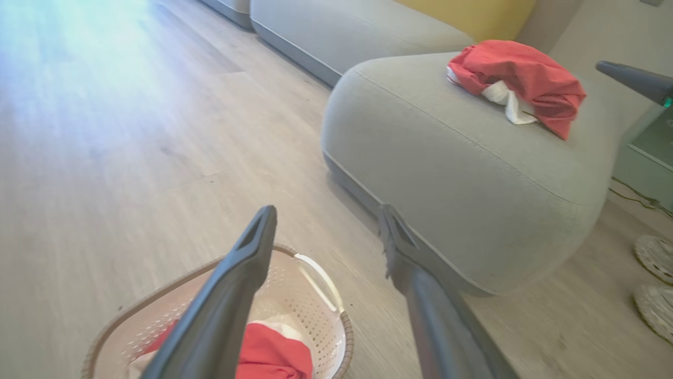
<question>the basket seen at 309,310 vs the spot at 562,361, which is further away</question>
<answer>The spot at 562,361</answer>
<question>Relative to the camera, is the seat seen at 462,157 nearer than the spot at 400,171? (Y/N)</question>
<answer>Y</answer>
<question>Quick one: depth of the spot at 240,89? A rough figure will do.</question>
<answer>About 110 cm</answer>
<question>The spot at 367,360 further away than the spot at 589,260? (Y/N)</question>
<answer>N</answer>
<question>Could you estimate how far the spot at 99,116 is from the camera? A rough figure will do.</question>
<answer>About 81 cm</answer>
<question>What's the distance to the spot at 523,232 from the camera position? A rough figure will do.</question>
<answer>About 40 cm</answer>
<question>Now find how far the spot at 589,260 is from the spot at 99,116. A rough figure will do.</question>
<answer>About 164 cm</answer>
